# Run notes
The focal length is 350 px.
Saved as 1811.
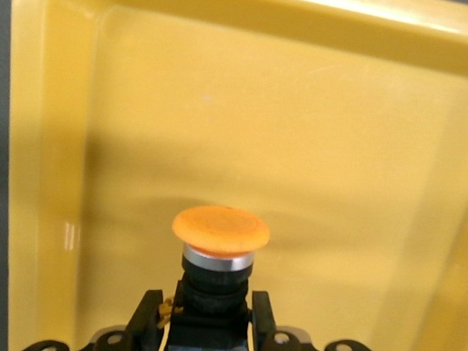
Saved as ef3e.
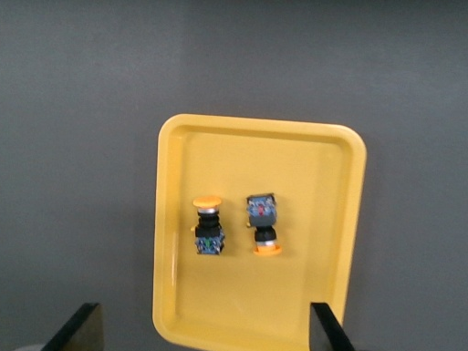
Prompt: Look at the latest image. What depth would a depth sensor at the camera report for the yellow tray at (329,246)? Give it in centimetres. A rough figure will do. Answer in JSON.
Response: {"estimate_cm": 47}

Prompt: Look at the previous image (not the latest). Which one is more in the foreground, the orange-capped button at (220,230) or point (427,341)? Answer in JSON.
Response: {"estimate": "orange-capped button at (220,230)"}

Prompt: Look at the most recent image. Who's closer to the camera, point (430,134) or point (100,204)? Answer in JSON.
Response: {"estimate": "point (430,134)"}

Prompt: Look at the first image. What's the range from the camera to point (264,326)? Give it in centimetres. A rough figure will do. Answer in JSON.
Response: {"estimate_cm": 13}

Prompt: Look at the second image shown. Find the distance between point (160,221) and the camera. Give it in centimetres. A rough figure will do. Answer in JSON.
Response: {"estimate_cm": 49}

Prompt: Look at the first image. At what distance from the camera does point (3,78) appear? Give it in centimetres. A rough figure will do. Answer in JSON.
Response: {"estimate_cm": 18}

